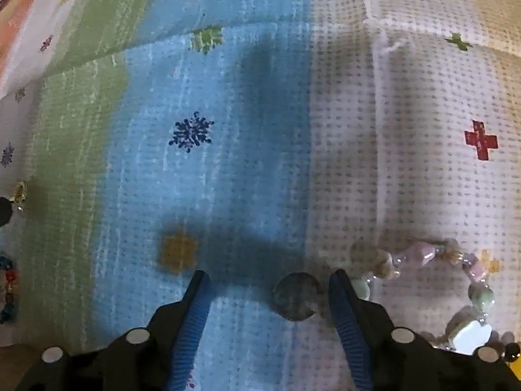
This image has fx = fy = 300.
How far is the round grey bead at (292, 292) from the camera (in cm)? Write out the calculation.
Real size ≈ 2.1 cm
Edges: (277, 282), (317, 309)
Size in the image = sqrt((317 - 277)^2 + (309 - 282)^2) = 48 px
Depth = focal length * real size / size in the image = 300 * 2.1 / 48 = 13.1 cm
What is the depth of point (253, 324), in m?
0.126
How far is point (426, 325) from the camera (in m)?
0.112
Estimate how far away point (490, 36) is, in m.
0.122
